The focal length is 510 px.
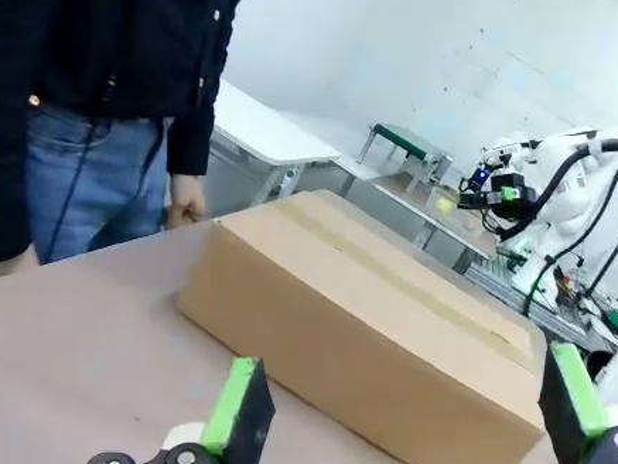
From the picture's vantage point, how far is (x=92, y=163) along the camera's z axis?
1.998 ft

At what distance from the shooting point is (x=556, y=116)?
117.50 inches

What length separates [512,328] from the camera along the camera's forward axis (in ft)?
2.000

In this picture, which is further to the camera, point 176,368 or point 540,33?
point 540,33

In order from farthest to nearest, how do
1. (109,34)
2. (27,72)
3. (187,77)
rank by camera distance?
(187,77) → (109,34) → (27,72)

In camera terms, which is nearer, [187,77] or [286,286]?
[286,286]

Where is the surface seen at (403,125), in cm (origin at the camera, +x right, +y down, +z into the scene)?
(62.5, -71.1, 332.3)

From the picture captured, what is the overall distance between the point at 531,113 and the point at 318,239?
296.9 cm

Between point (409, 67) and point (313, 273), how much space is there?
10.021 ft

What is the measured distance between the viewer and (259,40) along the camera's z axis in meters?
2.264

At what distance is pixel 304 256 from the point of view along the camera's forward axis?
0.480m

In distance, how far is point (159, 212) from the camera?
0.784m

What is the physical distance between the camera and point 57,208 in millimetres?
600

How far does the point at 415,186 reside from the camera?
2.463m

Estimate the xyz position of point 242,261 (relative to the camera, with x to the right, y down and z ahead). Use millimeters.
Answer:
(-58, 25, 447)

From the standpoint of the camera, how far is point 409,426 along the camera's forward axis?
426mm

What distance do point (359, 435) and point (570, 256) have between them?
2835 millimetres

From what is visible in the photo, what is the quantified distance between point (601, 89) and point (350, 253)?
10.091 ft

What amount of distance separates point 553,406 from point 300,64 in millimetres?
2867

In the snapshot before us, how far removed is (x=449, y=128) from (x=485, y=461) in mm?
3055

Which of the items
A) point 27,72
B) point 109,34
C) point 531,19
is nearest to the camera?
point 27,72

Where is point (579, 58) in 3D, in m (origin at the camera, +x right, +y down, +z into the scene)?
(1.720, -1.112, 2.843)
